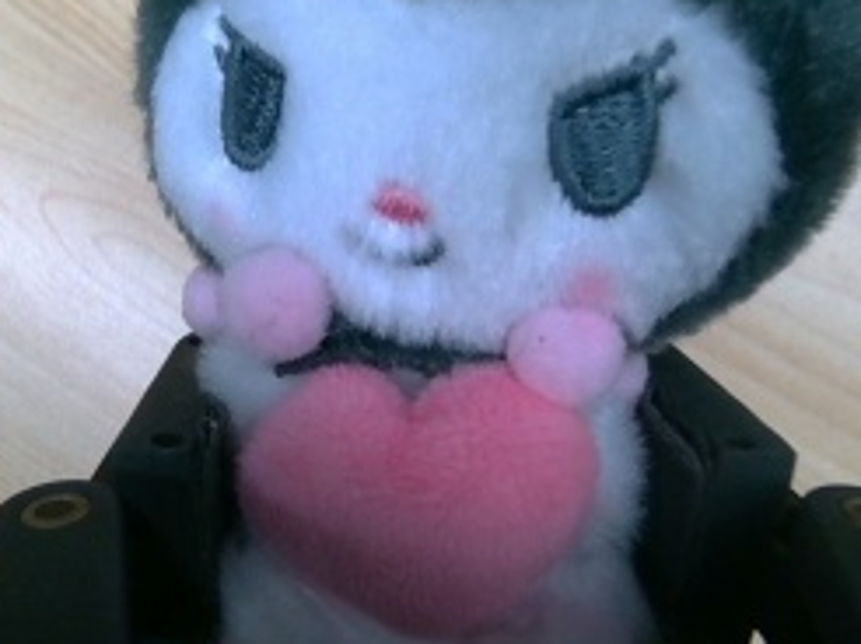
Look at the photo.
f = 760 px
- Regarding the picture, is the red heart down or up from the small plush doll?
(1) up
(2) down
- 2
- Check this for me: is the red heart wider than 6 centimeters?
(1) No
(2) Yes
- 1
